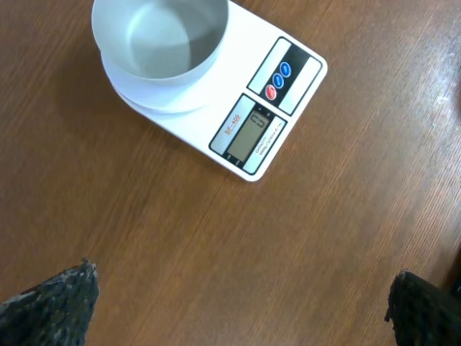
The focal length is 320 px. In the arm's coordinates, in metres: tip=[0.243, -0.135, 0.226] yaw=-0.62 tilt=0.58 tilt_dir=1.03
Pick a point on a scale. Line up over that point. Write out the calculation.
Scale: at (231, 114)
Going straight down, the gripper lands at: (259, 236)
Gap right in the picture ≈ -0.029 m
Gap up in the picture ≈ 0.123 m
Picture right, in the arm's axes = (cos(yaw), sin(yaw)) = (cos(-0.62), sin(-0.62)) = (0.814, -0.581)
Picture up, in the arm's axes = (-sin(yaw), cos(yaw)) = (0.581, 0.814)
Move = gap right × picture right + gap up × picture up = -0.029 × (0.814, -0.581) + 0.123 × (0.581, 0.814) = (0.048, 0.117) m
Target = tip + move = (0.243, -0.135) + (0.048, 0.117) = (0.291, -0.018) m
Length of the move = √(0.048² + 0.117²) = 0.126 m
Already lined up (within 0.02 m)? 0.126 ≥ 0.02, so no
